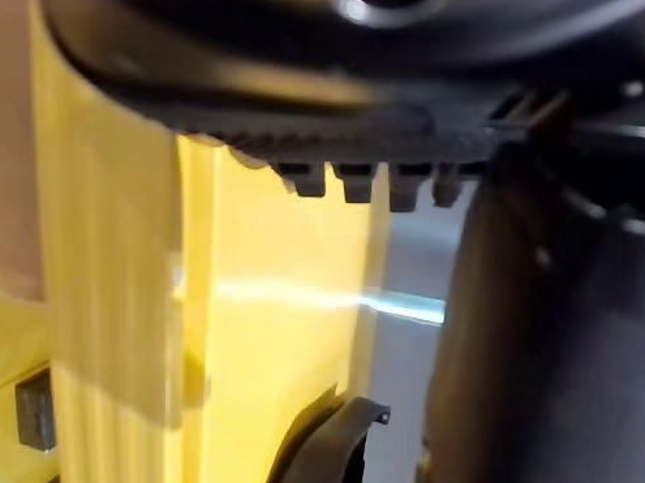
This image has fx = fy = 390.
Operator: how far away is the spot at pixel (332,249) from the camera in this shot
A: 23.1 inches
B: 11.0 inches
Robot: B
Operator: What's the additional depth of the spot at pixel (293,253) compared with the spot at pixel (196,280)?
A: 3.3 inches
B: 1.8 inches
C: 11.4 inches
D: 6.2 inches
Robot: A
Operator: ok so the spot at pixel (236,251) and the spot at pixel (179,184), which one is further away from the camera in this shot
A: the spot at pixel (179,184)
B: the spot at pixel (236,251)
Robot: B
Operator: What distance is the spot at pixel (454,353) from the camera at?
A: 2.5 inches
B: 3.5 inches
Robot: A
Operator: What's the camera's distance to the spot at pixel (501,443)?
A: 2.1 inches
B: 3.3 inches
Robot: A
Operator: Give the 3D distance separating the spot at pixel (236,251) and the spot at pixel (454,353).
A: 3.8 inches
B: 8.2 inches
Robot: A
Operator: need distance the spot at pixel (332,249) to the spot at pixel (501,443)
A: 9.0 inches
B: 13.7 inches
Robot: A
